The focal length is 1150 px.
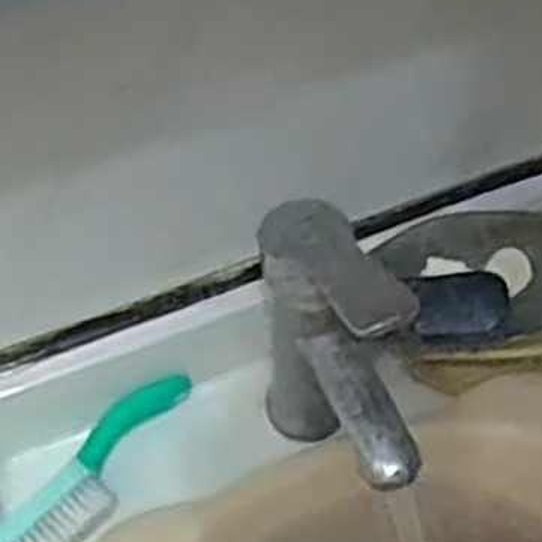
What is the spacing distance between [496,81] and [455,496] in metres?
0.234

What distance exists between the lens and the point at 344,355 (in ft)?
1.806

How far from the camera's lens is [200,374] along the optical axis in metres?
0.672

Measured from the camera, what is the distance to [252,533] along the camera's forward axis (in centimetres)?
62.5

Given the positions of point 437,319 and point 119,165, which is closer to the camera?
point 119,165

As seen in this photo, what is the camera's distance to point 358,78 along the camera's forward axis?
61.4 cm

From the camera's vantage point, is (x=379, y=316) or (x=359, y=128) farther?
(x=359, y=128)

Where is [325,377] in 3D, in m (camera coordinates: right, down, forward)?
(0.026, 0.052, 0.555)

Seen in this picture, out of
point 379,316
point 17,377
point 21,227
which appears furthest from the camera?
point 17,377

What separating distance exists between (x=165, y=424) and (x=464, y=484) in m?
0.175

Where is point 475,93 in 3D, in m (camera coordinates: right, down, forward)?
(0.114, -0.098, 0.642)

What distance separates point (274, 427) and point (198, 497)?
59 mm

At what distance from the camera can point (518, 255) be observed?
652 millimetres

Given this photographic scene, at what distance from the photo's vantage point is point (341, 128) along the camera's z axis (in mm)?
631

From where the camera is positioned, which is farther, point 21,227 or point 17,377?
point 17,377

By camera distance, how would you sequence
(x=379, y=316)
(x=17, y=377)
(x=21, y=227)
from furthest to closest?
(x=17, y=377) > (x=21, y=227) > (x=379, y=316)

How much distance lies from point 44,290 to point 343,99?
189mm

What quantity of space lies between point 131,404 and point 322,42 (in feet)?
0.761

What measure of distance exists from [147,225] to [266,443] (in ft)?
0.477

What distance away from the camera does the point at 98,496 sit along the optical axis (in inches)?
24.92

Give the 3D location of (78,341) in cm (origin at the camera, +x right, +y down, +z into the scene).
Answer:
(-10.7, 4.0, 65.1)

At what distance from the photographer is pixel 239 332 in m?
0.671

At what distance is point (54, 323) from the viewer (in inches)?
25.11
